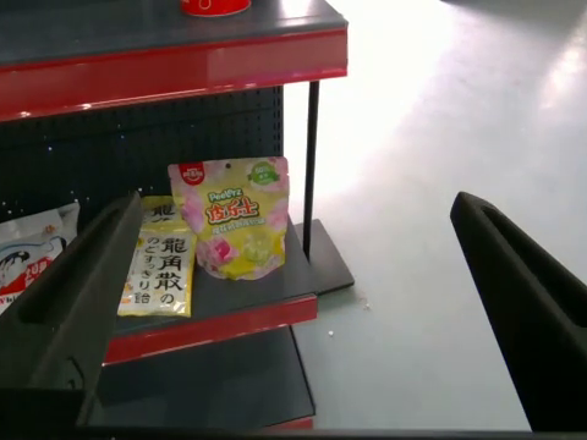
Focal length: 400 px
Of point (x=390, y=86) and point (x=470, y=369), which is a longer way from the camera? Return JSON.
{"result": "point (x=390, y=86)"}
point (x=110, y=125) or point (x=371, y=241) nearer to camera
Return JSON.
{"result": "point (x=110, y=125)"}
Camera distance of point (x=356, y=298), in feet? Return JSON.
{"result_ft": 4.0}
